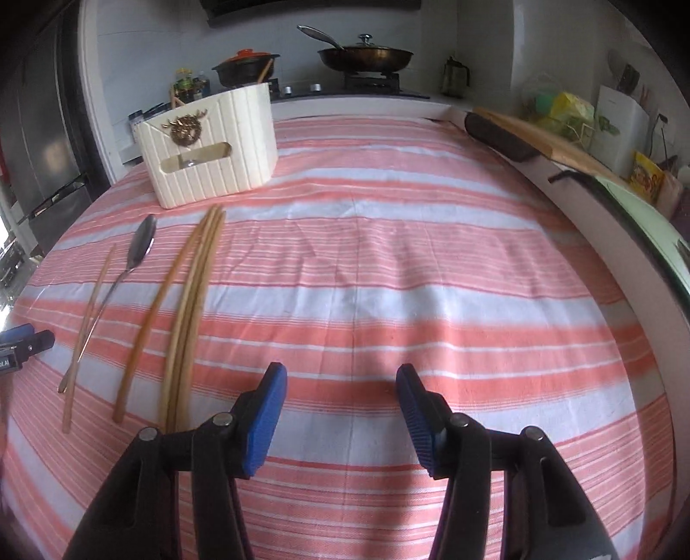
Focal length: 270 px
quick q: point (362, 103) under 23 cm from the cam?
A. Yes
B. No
B
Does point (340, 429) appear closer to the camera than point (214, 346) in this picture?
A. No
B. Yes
B
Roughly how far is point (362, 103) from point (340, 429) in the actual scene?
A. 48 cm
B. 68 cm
B
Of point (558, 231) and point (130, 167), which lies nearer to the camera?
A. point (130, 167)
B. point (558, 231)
B
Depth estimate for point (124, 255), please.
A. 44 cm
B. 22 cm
B
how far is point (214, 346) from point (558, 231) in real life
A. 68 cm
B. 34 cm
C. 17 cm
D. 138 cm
B
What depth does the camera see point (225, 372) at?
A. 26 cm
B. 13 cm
B
